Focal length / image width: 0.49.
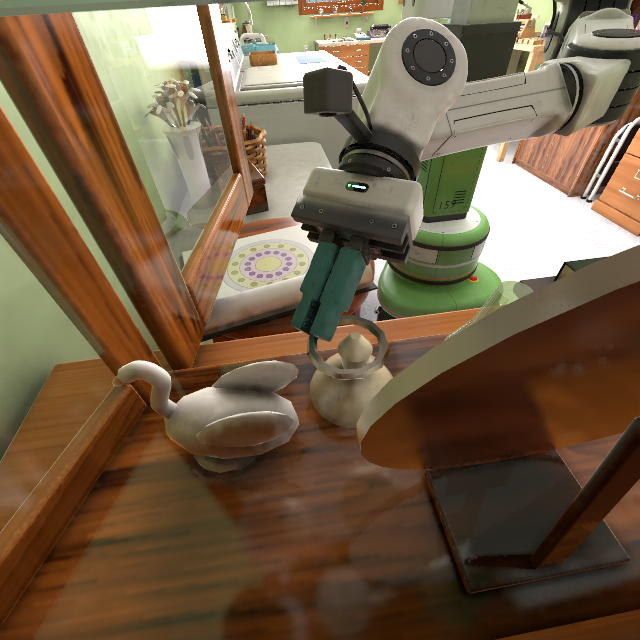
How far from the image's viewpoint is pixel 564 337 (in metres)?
0.084

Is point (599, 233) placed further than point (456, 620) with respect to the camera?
Yes

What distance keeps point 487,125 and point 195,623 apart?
0.488m

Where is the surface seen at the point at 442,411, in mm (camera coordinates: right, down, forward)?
(45, 34, 120)

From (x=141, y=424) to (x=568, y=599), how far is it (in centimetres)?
32.0

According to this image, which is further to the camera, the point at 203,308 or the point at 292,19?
the point at 292,19

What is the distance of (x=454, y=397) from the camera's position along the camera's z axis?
109mm

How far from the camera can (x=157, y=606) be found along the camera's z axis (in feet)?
0.633

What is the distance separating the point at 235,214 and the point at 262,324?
0.662 ft

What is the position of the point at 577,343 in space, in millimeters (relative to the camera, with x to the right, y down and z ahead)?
(70, 6, 89)

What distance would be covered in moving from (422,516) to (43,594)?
0.243m

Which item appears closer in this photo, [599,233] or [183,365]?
[183,365]

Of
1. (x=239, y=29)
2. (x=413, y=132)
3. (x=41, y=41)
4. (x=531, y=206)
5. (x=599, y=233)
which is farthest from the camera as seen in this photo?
(x=239, y=29)

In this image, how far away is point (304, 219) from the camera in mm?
265

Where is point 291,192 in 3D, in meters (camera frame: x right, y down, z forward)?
(-0.087, -0.387, 0.983)

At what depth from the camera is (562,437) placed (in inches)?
7.74

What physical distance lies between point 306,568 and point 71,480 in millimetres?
170

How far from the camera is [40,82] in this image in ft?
0.587

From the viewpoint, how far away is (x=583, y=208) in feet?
7.754

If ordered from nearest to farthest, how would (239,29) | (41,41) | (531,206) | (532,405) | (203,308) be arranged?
(532,405)
(41,41)
(203,308)
(531,206)
(239,29)

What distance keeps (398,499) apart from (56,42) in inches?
14.19

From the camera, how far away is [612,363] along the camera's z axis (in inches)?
4.15

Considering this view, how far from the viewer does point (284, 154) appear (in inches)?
48.87
